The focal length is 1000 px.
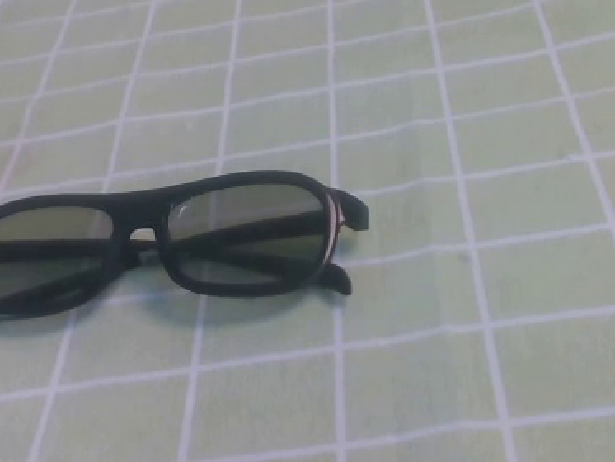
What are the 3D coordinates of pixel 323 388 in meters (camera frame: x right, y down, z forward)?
(0.005, 0.049, 0.310)

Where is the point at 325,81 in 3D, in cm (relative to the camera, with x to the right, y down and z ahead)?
(0.8, -6.8, 45.8)

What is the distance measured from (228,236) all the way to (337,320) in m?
0.057

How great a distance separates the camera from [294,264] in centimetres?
34.7

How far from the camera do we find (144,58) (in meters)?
0.514

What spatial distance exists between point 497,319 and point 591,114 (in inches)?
4.73

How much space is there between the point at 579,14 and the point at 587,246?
0.167 metres

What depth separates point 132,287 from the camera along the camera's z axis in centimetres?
36.8

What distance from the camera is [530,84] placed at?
422 mm

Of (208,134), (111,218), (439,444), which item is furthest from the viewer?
(208,134)

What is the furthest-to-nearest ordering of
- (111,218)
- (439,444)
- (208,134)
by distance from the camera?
(208,134) → (111,218) → (439,444)

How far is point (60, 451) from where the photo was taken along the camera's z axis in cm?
31.2

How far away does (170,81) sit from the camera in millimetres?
489

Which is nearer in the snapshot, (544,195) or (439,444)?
(439,444)

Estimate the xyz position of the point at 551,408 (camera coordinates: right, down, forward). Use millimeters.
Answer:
(71, 51, 285)

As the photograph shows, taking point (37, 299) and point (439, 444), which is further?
point (37, 299)

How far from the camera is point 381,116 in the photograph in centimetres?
42.4

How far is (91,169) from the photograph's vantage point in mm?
440

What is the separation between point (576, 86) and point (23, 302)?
23.5 cm

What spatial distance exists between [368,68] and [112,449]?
0.737 ft

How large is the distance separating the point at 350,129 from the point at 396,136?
2.2 cm

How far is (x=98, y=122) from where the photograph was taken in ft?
1.548

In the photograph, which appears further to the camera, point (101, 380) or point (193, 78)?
point (193, 78)
